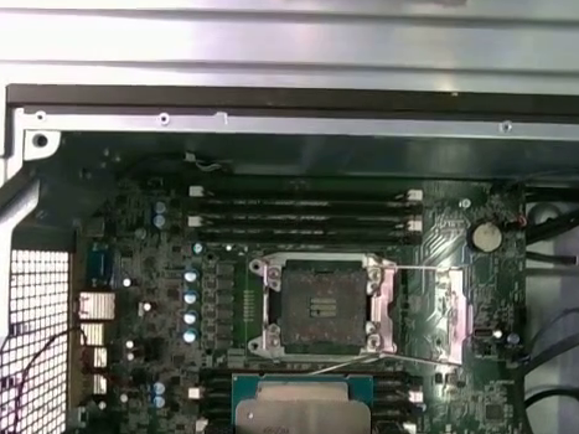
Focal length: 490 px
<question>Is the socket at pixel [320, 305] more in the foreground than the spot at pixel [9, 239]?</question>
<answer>no</answer>
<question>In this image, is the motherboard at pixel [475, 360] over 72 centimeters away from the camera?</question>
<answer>no</answer>
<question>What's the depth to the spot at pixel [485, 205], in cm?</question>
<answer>35.2 centimeters</answer>
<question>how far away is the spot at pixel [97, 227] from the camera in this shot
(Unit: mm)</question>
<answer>316 millimeters</answer>
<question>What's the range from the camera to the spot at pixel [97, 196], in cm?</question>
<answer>28.5 centimeters</answer>
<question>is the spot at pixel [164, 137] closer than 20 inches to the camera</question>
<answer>yes</answer>
